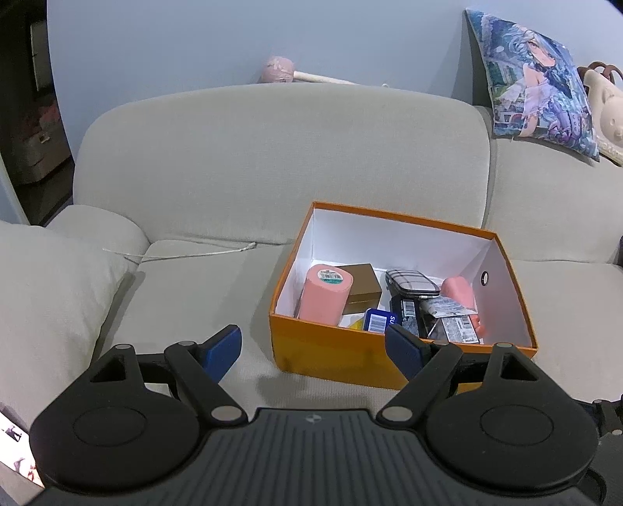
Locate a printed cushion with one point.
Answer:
[537,81]

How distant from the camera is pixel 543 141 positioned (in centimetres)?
43.6

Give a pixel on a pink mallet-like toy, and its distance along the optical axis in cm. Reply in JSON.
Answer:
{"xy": [278, 70], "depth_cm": 53.0}

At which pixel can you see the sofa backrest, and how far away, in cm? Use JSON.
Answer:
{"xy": [280, 155], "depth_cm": 50.3}

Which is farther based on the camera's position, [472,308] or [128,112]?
[128,112]

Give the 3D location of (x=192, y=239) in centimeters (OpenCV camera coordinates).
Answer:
(-25.3, -4.6, 57.2)

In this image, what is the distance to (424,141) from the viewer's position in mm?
474

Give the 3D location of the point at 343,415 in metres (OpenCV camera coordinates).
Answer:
(0.007, 0.036, 0.061)

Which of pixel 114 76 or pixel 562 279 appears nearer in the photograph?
pixel 562 279

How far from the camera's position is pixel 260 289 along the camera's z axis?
455mm

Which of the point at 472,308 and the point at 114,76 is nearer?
the point at 472,308

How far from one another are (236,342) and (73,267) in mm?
382

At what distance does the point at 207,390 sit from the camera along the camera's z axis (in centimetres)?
7.0

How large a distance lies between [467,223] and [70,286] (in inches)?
27.36

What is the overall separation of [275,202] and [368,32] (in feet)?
1.48

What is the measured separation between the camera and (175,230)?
57.1cm

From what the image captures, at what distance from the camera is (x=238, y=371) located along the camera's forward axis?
337 millimetres

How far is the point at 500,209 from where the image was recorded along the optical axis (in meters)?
0.50

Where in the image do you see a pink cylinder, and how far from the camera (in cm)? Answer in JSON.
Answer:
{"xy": [325, 294], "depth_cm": 31.7}

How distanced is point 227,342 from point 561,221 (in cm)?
72.1

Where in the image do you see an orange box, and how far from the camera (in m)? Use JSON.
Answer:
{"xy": [335, 356], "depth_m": 0.289}

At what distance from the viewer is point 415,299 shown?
374 mm

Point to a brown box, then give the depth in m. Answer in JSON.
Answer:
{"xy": [362, 288], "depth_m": 0.380}
